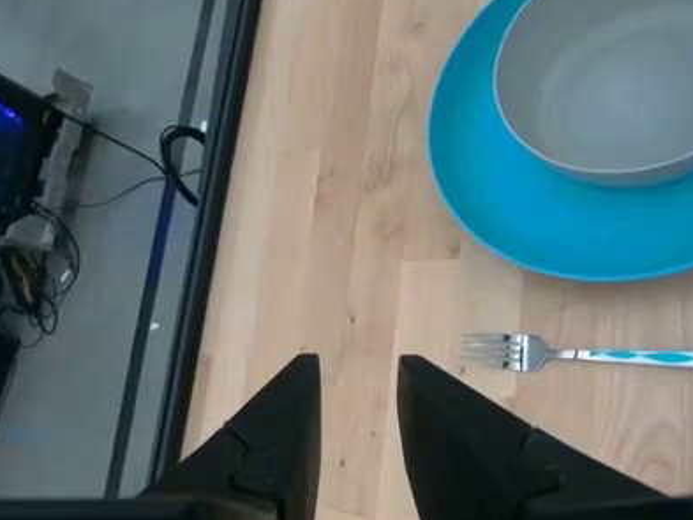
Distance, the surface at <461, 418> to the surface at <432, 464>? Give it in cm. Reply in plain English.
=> The distance is about 1.1 cm.
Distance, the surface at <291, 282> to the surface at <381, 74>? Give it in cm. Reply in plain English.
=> The distance is about 20.2 cm.
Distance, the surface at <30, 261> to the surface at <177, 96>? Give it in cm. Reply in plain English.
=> The distance is about 95.9 cm.
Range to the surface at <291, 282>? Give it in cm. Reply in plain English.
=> Approximately 50.4 cm.
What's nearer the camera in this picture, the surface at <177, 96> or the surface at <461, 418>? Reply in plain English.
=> It's the surface at <461, 418>.
